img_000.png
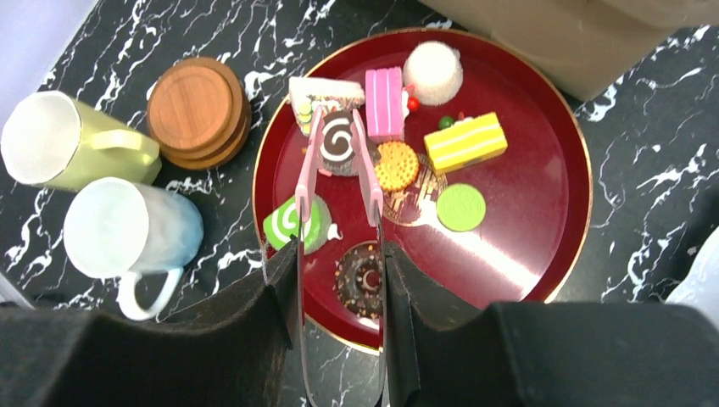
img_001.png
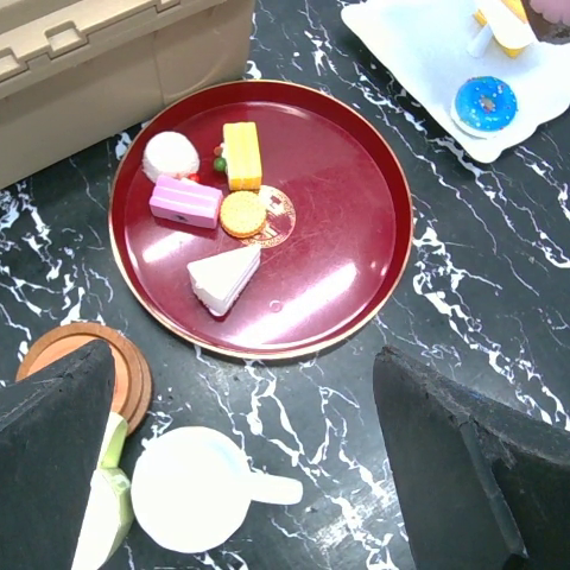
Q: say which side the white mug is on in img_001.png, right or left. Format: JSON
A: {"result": "left"}
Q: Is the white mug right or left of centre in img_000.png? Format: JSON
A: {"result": "left"}
